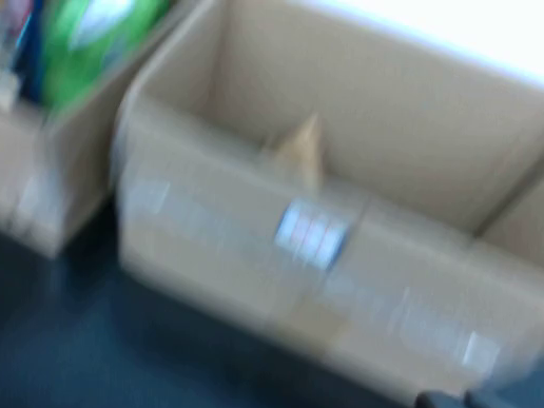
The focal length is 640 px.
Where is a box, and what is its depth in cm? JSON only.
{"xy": [383, 292], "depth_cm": 38.2}
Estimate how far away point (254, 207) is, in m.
0.379
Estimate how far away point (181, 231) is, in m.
0.435
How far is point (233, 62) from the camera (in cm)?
52.1
